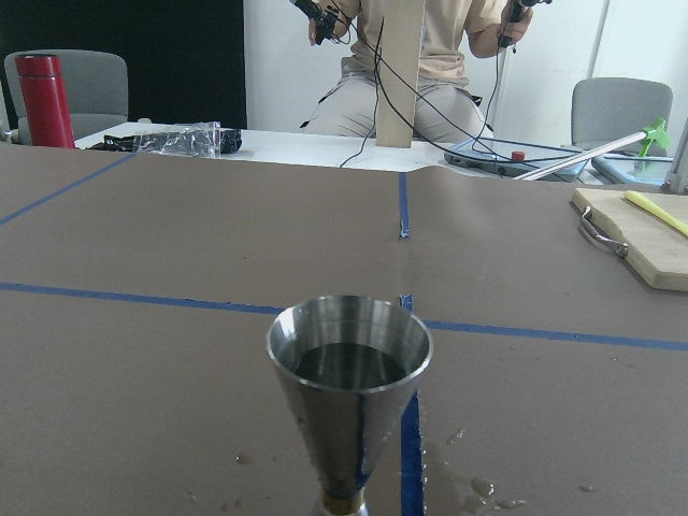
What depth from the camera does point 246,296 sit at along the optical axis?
39.0 centimetres

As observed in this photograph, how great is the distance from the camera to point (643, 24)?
2.311m

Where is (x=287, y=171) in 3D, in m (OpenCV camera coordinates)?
(-0.080, -0.125, 0.701)

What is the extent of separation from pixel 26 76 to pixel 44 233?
1.494ft

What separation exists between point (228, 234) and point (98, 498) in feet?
0.992

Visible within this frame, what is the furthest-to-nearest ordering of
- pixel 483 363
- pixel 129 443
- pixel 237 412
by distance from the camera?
pixel 483 363
pixel 237 412
pixel 129 443

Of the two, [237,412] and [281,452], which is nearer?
[281,452]

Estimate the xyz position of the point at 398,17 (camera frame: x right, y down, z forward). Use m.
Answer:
(0.127, -0.576, 1.184)

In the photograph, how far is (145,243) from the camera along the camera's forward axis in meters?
0.470

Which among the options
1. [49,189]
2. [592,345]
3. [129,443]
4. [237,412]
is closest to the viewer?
[129,443]

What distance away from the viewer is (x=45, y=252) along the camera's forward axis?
44.5cm

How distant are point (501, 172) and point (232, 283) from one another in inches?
33.50

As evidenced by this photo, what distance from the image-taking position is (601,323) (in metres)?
0.376

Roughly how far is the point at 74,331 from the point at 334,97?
4.532 ft

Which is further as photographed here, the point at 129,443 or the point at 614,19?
the point at 614,19

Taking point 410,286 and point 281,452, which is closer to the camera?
point 281,452

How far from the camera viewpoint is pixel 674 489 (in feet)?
0.789

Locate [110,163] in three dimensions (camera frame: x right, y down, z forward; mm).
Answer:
(-327, -135, 697)

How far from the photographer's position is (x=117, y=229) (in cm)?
49.6

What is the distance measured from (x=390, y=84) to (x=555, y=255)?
879 millimetres

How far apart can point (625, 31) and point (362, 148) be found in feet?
6.138

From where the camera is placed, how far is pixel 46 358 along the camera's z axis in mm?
312

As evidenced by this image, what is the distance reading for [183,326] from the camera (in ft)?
1.145
